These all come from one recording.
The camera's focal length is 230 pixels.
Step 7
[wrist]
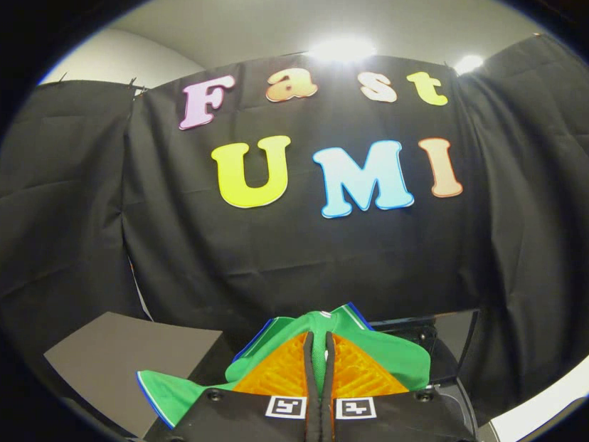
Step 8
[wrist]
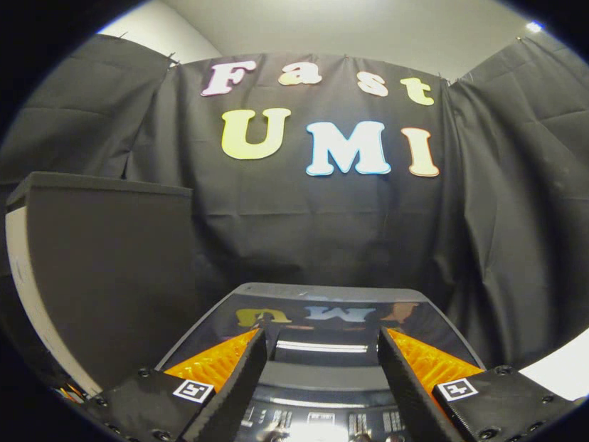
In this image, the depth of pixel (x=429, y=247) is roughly 68cm.
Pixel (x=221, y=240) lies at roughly 73cm from the camera.
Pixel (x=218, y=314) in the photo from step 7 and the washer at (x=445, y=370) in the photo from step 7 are 90cm apart.
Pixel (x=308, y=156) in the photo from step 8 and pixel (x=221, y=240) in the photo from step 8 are 42cm apart.
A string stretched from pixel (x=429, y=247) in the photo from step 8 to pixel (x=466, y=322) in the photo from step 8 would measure 37cm.
